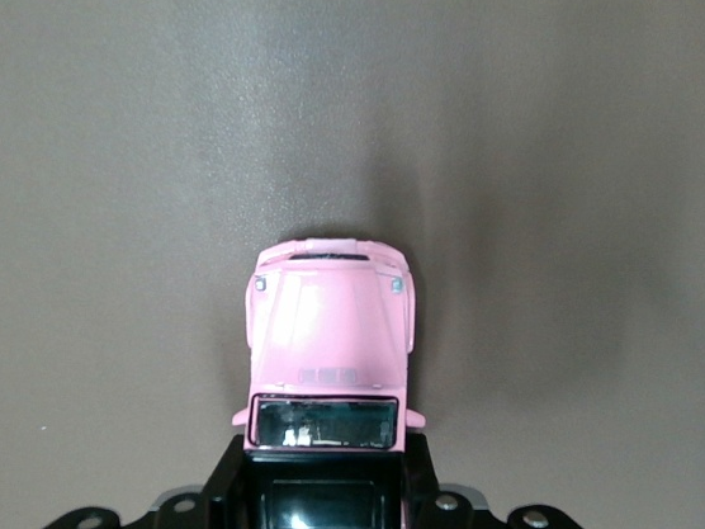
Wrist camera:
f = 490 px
Input: The pink hood at (330, 326) is how far from the camera? Report lengths in inches. Just the number.
Output: 5.4
Input: Could you tell me how far apart the pink hood at (330, 326) and the surface at (392, 306) really are? Report lengths in inches. Just the number.
Output: 0.7
Input: Not the pixel distance, the real one: how far is the surface at (132, 372) from the black roof at (323, 514)? Report lengths in inches. Just the number.
Output: 3.6
Input: Do you think the black roof at (323, 514) or the surface at (183, 223) is closer to the camera?
Output: black roof at (323, 514)
Input: How do the surface at (360, 515) and the surface at (129, 240) compare, which is closer to the camera?
Output: surface at (360, 515)
